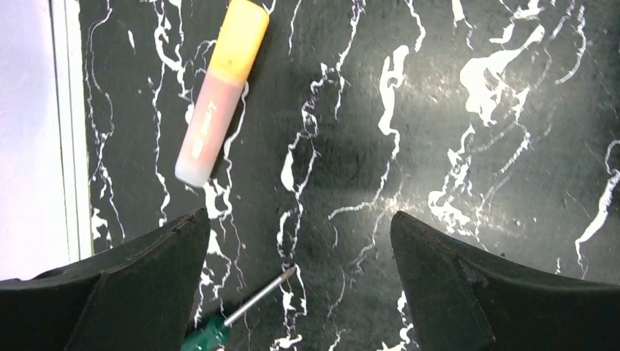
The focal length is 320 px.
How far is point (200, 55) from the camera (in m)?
0.200
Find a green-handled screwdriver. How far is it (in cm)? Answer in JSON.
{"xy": [240, 311], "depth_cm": 23.8}
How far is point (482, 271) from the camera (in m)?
0.076
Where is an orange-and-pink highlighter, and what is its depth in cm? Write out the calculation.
Location: (222, 91)
Edge pixels: (201, 86), (239, 99)
Apparent span = √((239 − 201)² + (99 − 86)²) = 40 px
True span ≈ 2.4 cm
Depth = focal length × true span ÷ apparent span = 320 × 2.4 ÷ 40 = 19.2 cm
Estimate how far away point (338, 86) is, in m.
0.195
